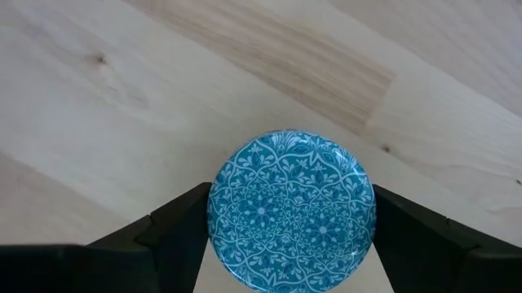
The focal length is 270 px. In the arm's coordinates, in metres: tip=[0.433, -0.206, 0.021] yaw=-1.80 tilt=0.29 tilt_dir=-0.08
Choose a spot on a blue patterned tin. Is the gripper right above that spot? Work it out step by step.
Blue patterned tin: at (291, 210)
Spot straight below the gripper: (287, 195)
Offset right in the image ≈ 0.001 m
Offset up in the image ≈ -0.001 m
Image right, in the arm's axes = (cos(yaw), sin(yaw)) = (cos(-1.80), sin(-1.80)) = (-0.227, -0.974)
Image up, in the arm's axes = (-sin(yaw), cos(yaw)) = (0.974, -0.227)
Move = offset right × image right + offset up × image up = 0.001 × (-0.227, -0.974) + (-0.001) × (0.974, -0.227) = (-0.001, -0.001) m
Goal = tip + move = (0.433, -0.206) + (-0.001, -0.001) = (0.432, -0.207) m
Distance to move = √((-0.001)² + (-0.001)²) = 0.001 m
Lined up (within 0.02 m)? 0.001 < 0.02, so yes
